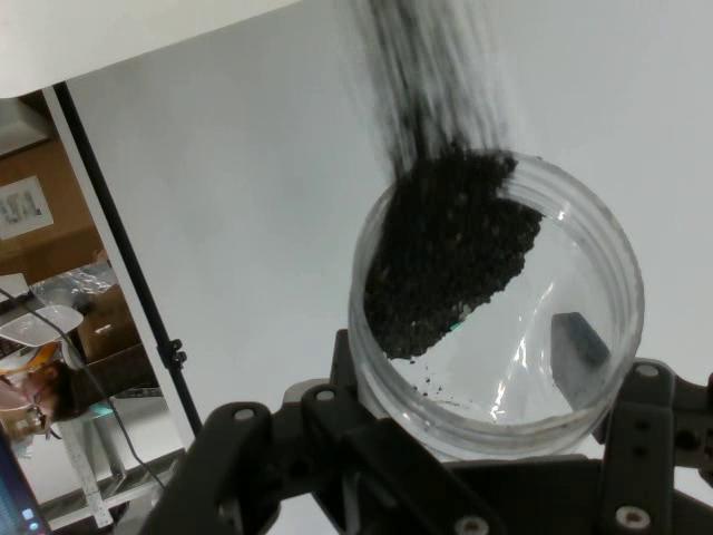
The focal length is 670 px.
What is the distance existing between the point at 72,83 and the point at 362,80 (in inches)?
17.83

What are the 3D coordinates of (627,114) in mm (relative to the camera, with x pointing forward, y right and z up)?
(1038, 412, 234)

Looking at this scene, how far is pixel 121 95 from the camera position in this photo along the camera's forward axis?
1.067 metres

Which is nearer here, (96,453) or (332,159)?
(332,159)

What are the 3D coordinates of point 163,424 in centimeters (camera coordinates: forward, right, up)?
(371.0, -106.5, -86.0)

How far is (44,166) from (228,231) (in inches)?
17.89

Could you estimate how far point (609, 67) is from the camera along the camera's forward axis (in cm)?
102.9

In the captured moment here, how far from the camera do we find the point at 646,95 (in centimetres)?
102.5

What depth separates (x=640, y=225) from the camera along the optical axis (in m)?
1.069

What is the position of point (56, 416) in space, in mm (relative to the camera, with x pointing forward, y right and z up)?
(2437, -1080, -535)

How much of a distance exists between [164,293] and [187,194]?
16.9 cm

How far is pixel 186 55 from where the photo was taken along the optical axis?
1.054 metres

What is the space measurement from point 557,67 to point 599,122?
10.7 centimetres

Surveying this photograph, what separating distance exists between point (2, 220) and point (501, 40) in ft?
3.161

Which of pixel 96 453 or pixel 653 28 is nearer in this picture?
pixel 653 28

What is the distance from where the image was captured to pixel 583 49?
3.387 ft

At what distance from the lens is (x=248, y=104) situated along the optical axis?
1067 millimetres

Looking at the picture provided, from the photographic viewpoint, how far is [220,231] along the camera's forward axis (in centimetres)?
109.6

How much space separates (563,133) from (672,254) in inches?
10.07

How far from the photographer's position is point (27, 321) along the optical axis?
4.986 ft
